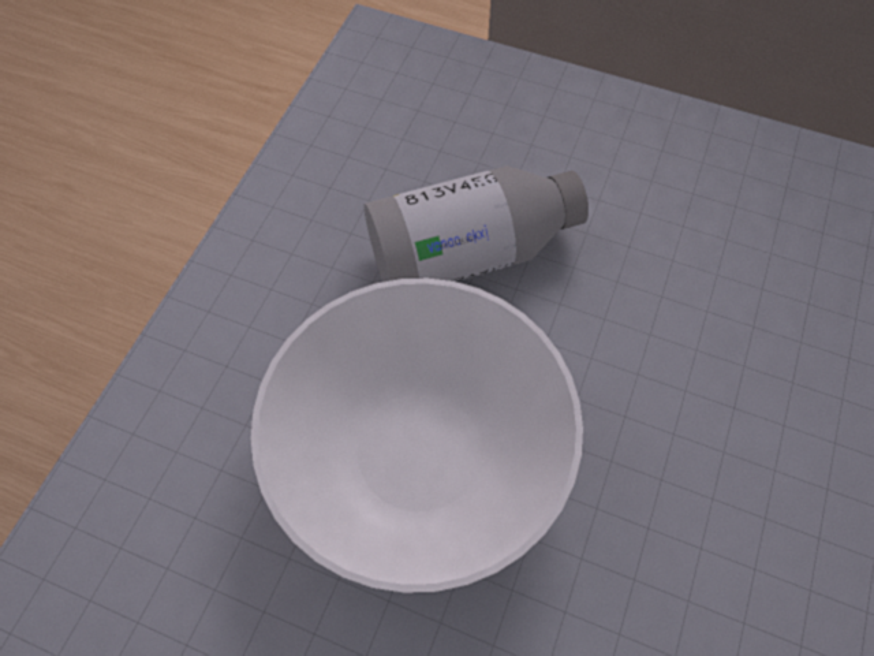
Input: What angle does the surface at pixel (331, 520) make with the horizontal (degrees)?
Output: 48°.
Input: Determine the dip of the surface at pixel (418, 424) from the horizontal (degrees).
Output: 0°.
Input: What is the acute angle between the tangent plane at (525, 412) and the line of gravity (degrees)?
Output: 43°.
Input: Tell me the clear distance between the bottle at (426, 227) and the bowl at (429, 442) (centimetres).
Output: 1 cm.
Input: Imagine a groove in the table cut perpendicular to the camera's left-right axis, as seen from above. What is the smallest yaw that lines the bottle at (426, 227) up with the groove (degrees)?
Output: 72°.
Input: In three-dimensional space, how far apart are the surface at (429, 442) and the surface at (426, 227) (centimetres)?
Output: 11 cm.
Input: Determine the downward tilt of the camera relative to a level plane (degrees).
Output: 62°.
